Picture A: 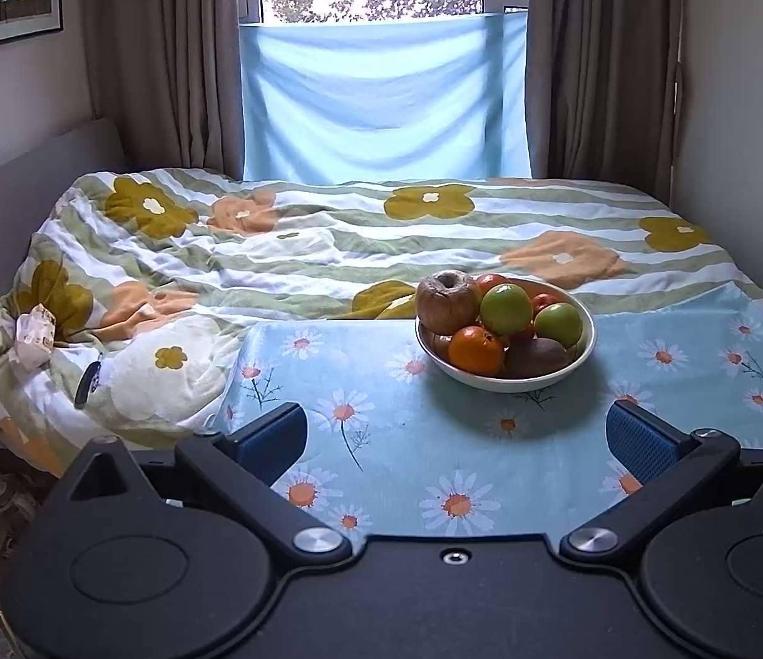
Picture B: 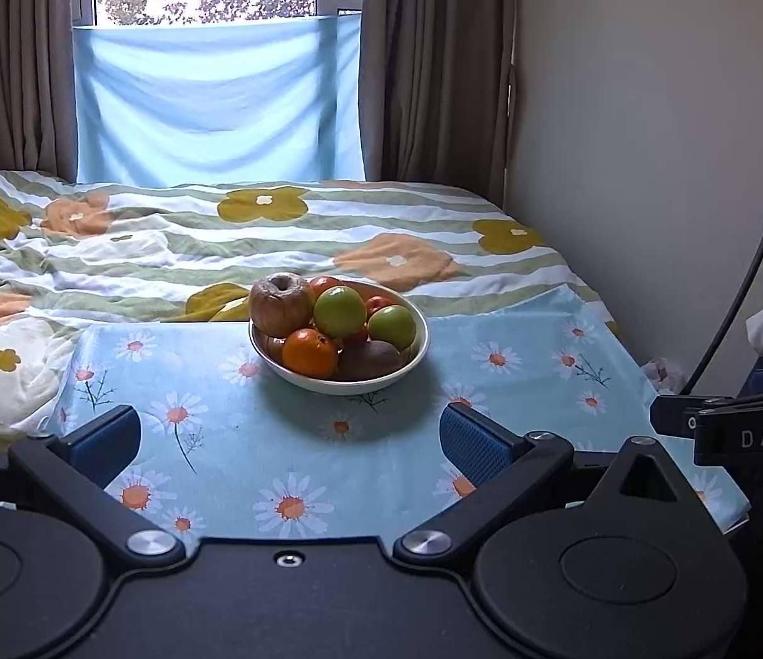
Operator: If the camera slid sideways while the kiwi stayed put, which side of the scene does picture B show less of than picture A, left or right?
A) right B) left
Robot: B
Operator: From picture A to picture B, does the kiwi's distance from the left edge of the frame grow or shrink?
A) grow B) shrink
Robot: B
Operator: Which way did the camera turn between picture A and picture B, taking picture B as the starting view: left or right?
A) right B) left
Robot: B
